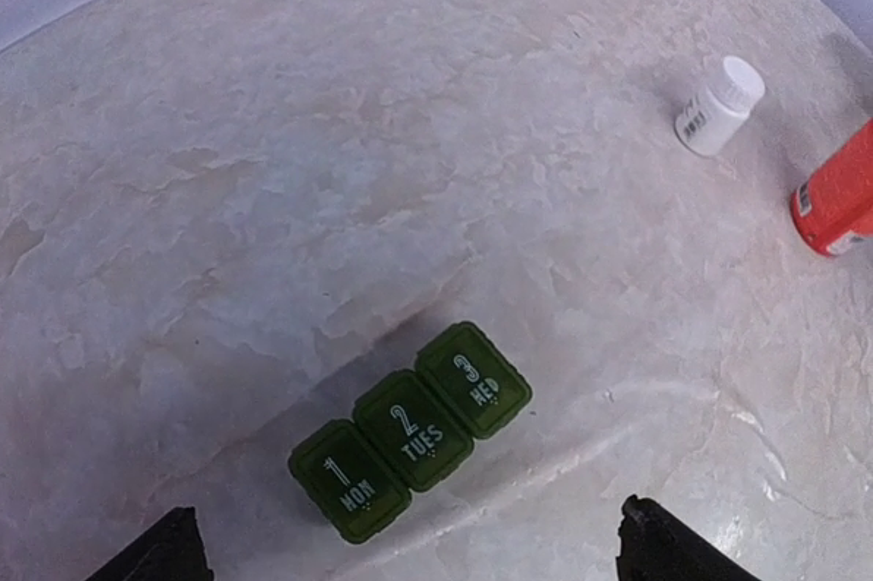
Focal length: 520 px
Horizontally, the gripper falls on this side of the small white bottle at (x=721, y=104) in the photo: left
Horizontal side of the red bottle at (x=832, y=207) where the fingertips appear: left
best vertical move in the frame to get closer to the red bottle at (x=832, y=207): up
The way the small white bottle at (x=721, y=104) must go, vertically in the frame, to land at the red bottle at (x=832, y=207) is down.
